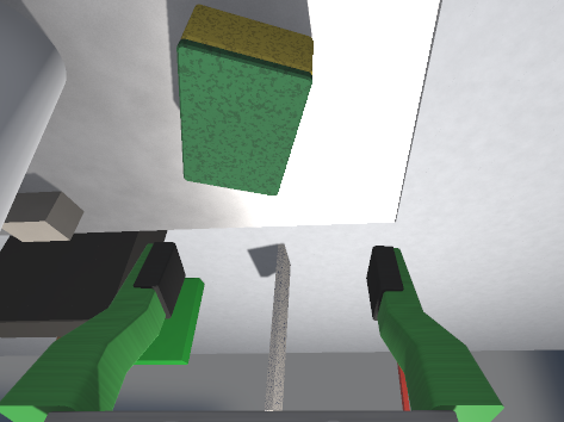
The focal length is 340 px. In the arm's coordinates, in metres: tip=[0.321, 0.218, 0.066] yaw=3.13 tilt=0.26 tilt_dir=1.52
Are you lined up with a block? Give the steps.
Block: at (42, 217)
Where the gripper would land: (288, 112)
Gap right in the picture ≈ -0.202 m
Gap up in the picture ≈ -0.124 m
Picture right, in the arm's axes = (cos(yaw), sin(yaw)) = (cos(3.13), sin(3.13)) = (-1.000, 0.012)
Picture up, in the arm's axes = (-sin(yaw), cos(yaw)) = (-0.012, -1.000)
Move = gap right * picture right + gap up * picture up = -0.202 * (-1.000, 0.012) + (-0.124) * (-0.012, -1.000) = (0.203, 0.122) m
Goal = tip + move = (0.321, 0.218) + (0.203, 0.122) = (0.524, 0.340) m
Length of the move = sqrt(0.203^2 + 0.122^2) = 0.237 m
Lined up (within 0.02 m)? 0.237 >= 0.02, so no
